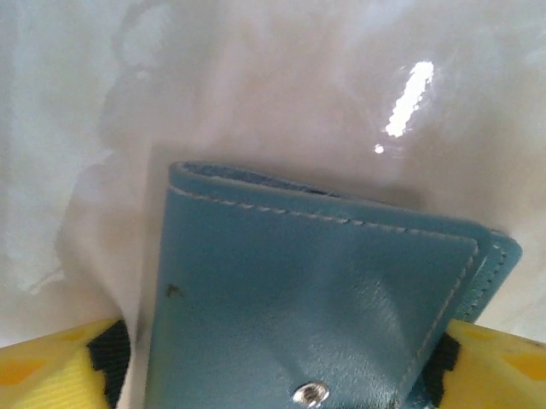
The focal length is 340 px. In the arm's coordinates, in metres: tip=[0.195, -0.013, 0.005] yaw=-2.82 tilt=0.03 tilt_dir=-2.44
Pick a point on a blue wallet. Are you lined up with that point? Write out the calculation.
Blue wallet: at (316, 298)
Spot straight below the gripper: (275, 334)
Gap right in the picture ~ 0.008 m
Gap up in the picture ~ 0.026 m
Picture right, in the arm's axes = (cos(yaw), sin(yaw)) = (cos(-2.82), sin(-2.82)) = (-0.949, -0.316)
Picture up, in the arm's axes = (-sin(yaw), cos(yaw)) = (0.316, -0.949)
Move = gap right * picture right + gap up * picture up = 0.008 * (-0.949, -0.316) + 0.026 * (0.316, -0.949) = (0.001, -0.027) m
Goal = tip + move = (0.195, -0.013) + (0.001, -0.027) = (0.196, -0.040) m
Length of the move = sqrt(0.001**2 + (-0.027)**2) = 0.027 m
Lined up (within 0.02 m)? 0.027 >= 0.02, so no
